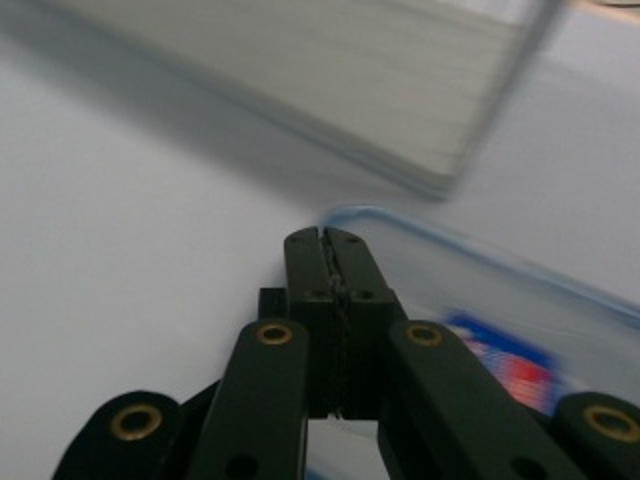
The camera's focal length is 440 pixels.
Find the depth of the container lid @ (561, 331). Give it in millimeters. 193 mm
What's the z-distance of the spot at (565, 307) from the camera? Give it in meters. 0.200 m
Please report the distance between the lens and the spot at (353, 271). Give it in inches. 3.6 in
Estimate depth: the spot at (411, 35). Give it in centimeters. 28.4 cm
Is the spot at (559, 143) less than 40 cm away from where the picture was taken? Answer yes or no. yes
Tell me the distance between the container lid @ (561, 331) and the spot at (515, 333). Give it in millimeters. 20 mm
